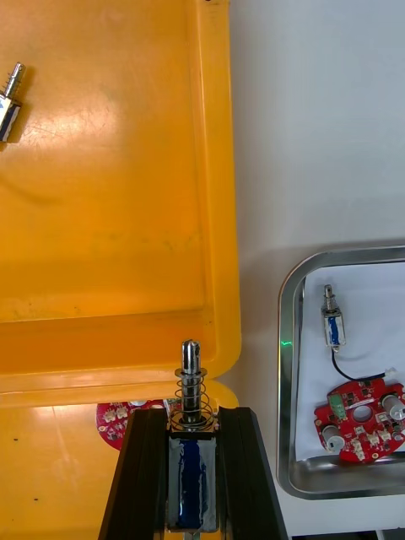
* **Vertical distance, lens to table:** 25.4 centimetres
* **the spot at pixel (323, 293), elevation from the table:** 0.0 centimetres
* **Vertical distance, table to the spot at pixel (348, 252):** 3.0 centimetres
